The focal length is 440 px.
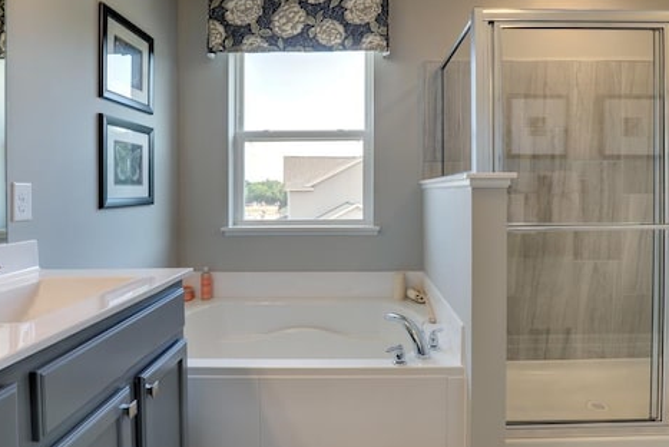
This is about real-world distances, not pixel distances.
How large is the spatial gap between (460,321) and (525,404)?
2.36 ft

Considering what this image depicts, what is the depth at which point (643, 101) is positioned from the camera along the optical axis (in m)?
2.03

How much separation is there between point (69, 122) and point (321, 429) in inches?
59.4

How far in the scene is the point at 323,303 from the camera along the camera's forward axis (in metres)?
2.59

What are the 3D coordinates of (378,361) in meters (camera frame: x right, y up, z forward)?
(0.18, -0.54, 1.75)

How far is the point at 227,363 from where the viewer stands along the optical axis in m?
1.76

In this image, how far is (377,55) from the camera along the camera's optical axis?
100 inches

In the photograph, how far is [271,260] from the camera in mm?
2694

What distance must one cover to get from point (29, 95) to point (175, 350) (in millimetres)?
977

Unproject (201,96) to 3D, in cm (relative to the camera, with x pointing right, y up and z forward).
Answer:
(-80, 77, 265)

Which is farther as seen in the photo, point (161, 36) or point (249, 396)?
point (161, 36)

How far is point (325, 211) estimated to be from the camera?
107 inches

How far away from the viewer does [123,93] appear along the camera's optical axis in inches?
80.7

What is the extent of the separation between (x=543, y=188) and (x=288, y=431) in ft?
5.40

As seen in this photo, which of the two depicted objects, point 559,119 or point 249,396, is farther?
point 559,119

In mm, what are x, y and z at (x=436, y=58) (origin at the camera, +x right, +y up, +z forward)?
(610, 990, 2533)

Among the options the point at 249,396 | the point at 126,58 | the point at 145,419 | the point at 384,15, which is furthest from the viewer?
the point at 384,15

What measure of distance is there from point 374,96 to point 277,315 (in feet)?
4.65

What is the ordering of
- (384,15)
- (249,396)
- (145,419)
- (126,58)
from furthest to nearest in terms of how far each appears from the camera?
(384,15)
(126,58)
(249,396)
(145,419)

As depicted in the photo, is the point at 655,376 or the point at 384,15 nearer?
the point at 655,376

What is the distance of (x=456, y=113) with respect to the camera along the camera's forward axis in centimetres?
227

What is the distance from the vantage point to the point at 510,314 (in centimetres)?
231

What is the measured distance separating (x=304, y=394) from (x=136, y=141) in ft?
4.66
